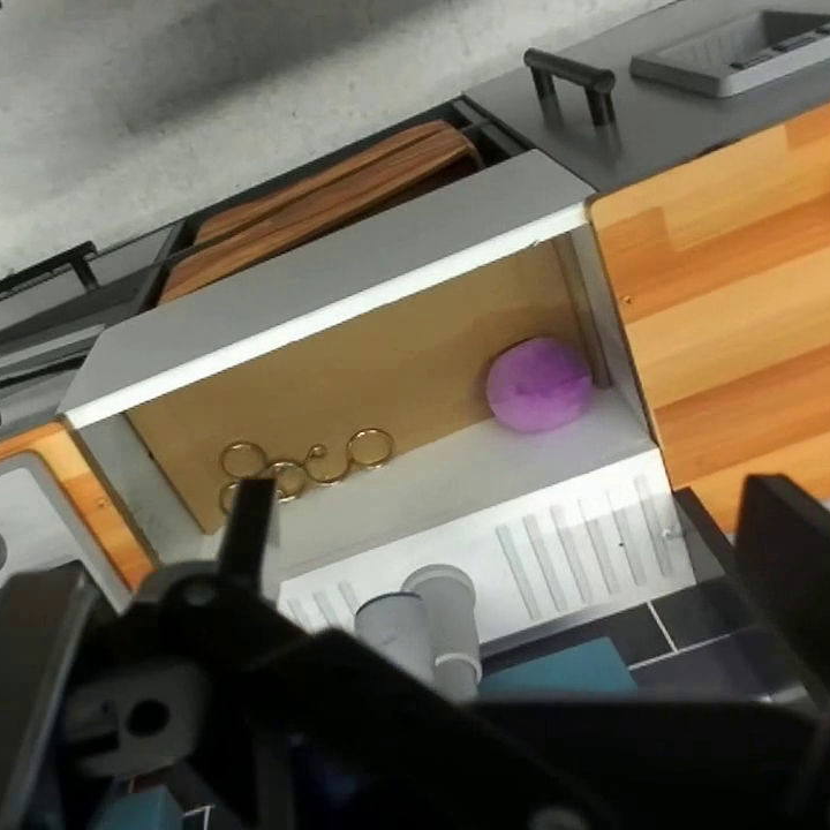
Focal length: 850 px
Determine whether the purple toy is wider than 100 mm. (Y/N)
N
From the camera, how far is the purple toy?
Approximately 581 mm
